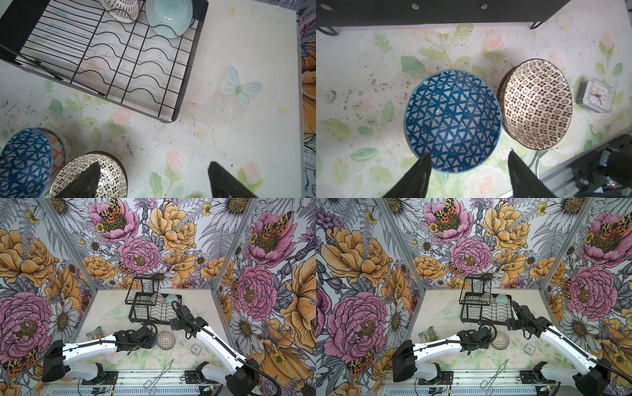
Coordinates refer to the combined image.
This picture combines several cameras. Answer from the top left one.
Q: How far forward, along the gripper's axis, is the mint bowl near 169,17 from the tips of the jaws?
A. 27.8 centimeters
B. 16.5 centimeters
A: A.
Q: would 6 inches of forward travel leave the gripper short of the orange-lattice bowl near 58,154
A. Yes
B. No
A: B.
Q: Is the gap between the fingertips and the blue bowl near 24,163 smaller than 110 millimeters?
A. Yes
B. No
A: B.
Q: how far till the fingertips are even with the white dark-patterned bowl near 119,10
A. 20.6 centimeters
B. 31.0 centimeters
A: B.
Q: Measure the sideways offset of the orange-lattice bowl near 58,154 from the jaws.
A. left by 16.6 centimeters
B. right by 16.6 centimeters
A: A.
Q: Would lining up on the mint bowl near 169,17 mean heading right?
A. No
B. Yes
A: B.
